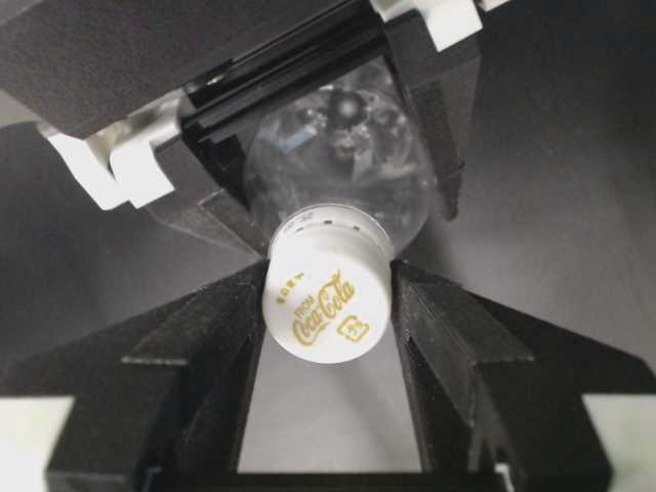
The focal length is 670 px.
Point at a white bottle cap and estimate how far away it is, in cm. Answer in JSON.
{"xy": [326, 299], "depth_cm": 15.0}
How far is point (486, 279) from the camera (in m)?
0.36
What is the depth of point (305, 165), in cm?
21.1
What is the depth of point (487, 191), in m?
0.34
